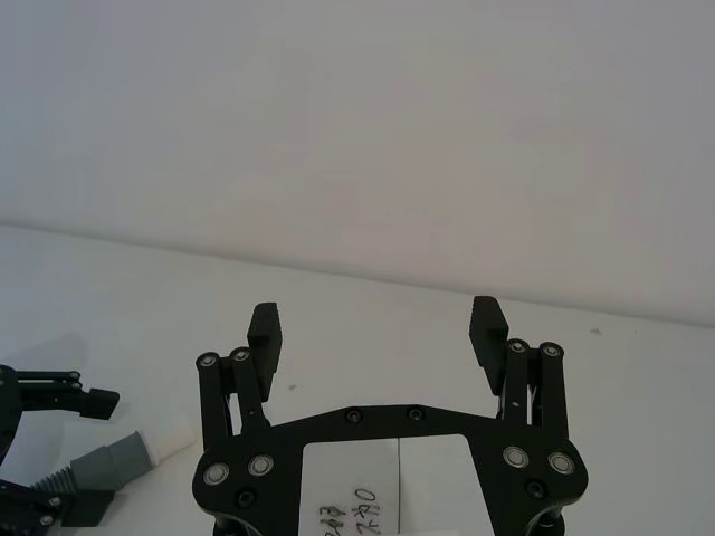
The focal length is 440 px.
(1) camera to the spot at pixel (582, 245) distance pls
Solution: 42.5 centimeters.
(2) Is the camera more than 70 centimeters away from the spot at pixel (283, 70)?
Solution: No.
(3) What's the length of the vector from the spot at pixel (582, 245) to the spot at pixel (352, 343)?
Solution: 24.3 centimeters.
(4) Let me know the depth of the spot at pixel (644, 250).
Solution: 41.4 centimeters.
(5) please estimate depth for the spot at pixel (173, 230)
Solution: 52.1 centimeters.
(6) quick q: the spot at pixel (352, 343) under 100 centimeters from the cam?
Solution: Yes.
